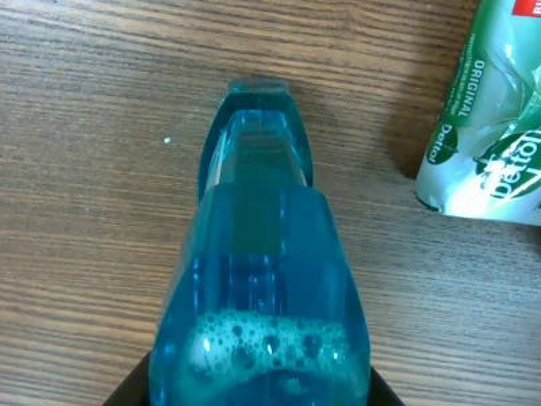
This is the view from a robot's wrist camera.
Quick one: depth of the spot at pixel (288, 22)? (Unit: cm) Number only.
16.3
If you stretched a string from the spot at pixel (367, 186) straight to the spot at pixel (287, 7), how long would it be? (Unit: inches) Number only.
3.2
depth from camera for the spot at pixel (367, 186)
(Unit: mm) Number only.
194
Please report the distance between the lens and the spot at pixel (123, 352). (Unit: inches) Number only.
9.2
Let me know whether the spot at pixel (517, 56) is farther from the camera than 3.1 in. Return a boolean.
true
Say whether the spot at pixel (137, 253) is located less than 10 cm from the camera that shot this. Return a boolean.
false
